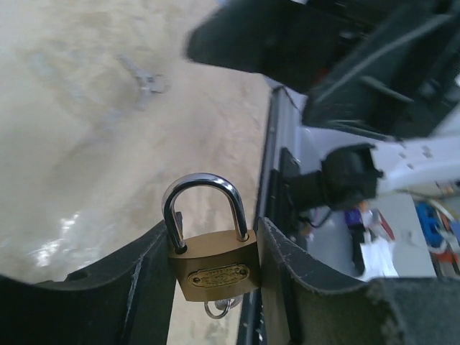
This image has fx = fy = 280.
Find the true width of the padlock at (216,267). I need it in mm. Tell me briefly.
The real width of the padlock at (216,267) is roughly 35 mm.
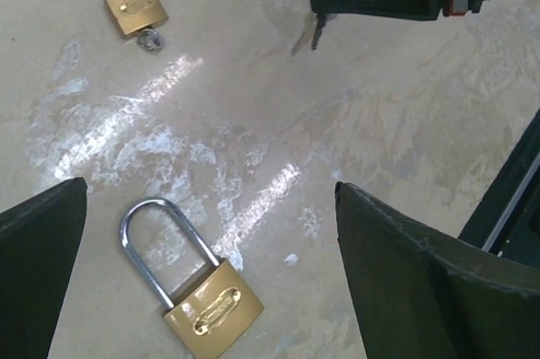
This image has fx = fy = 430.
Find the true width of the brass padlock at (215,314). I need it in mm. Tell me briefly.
The real width of the brass padlock at (215,314) is roughly 46 mm.
